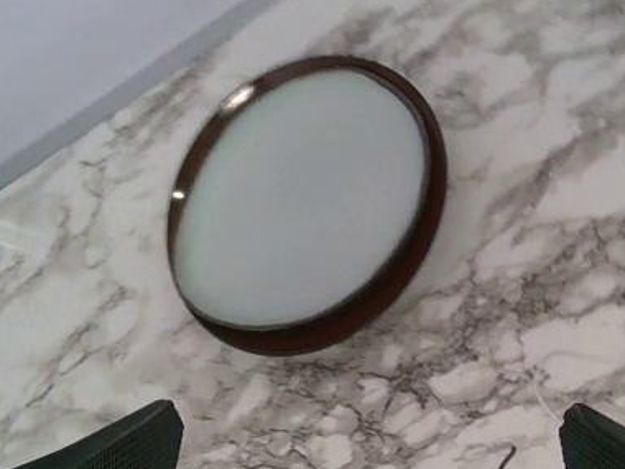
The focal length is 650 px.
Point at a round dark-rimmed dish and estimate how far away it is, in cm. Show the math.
Location: (336, 323)
Opposite edges: (235, 346), (376, 62)
Apparent size = √((376 - 235)² + (346 - 62)²) = 317 px
Real size ≈ 20.2 cm
Depth = focal length × real size / apparent size = 650 × 20.2 / 317 = 41.4 cm
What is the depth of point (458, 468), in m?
0.37
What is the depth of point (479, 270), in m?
0.39
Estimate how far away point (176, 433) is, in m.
0.15
